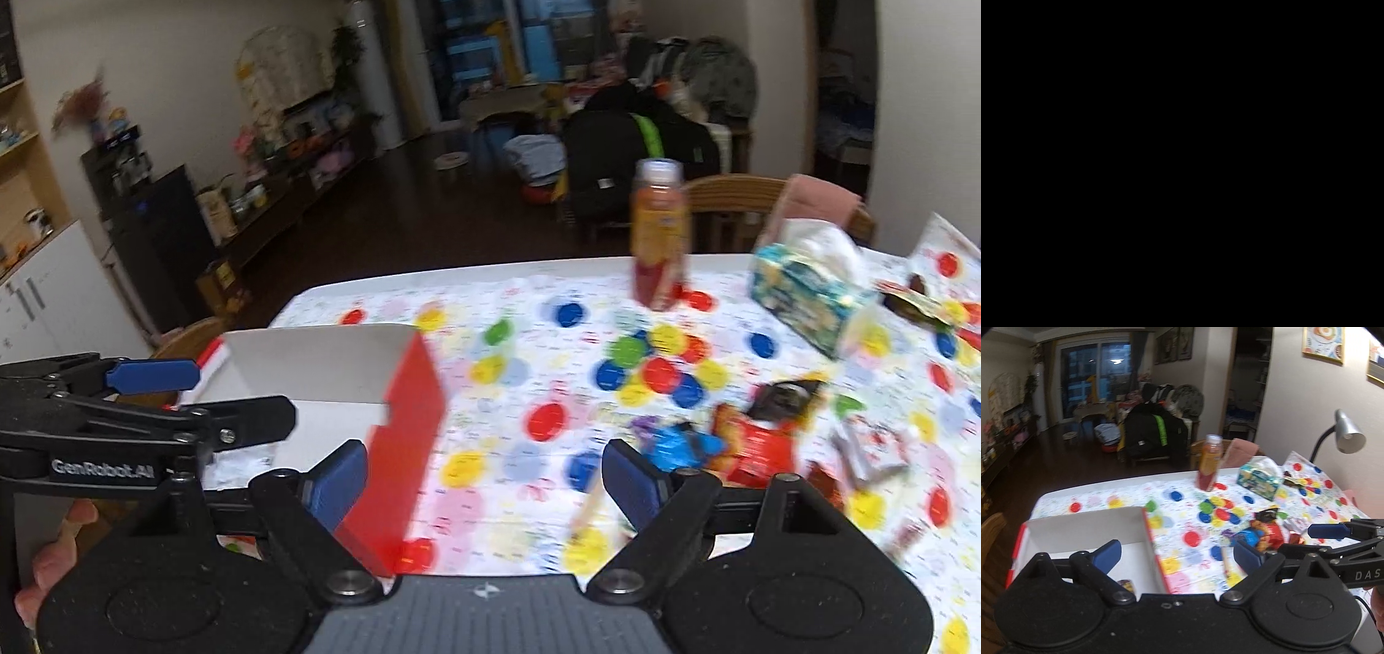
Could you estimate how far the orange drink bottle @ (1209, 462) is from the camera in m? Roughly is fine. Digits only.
0.57
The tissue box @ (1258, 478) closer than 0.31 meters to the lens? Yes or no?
no
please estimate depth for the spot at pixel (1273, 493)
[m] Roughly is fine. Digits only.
0.59
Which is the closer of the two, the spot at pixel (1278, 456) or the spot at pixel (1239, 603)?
spot at pixel (1239, 603)
